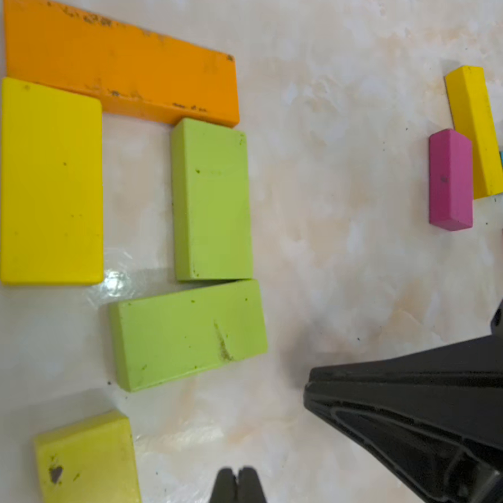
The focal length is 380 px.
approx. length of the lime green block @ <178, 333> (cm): 6.1
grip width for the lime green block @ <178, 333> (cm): 2.9
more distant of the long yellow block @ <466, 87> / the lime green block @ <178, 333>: long yellow block
